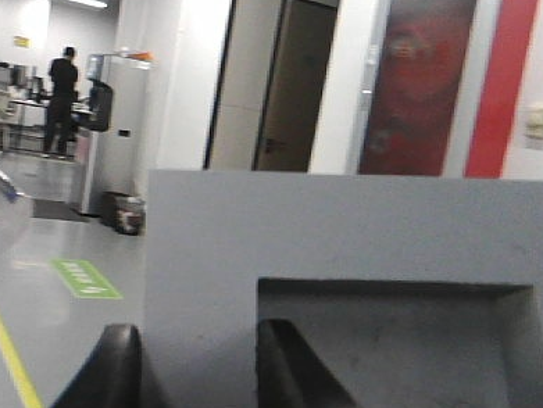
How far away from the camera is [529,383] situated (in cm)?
13.1

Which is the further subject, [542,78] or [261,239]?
[542,78]

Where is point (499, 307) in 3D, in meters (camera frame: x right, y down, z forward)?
(0.043, 0.020, 0.138)

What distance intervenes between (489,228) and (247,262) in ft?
0.149

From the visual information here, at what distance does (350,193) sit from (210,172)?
27 mm

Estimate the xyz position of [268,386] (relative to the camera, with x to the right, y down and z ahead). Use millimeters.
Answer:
(0, 28, 106)

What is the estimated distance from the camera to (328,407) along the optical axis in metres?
0.091

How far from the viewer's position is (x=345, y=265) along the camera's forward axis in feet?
0.422

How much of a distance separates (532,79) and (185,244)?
2.826 meters

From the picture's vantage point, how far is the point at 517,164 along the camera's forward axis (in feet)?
9.008

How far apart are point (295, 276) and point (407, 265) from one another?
0.81 inches

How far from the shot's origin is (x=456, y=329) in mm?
137

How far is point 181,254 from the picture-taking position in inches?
5.00

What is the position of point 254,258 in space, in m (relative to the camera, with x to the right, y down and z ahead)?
(-0.003, 0.010, 0.128)

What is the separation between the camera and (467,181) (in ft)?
0.449

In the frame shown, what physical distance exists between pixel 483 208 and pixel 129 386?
75 mm

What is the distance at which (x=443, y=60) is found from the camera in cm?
286.2

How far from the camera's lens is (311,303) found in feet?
0.445

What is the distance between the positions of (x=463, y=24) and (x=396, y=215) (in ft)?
9.345

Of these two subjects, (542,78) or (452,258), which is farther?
(542,78)
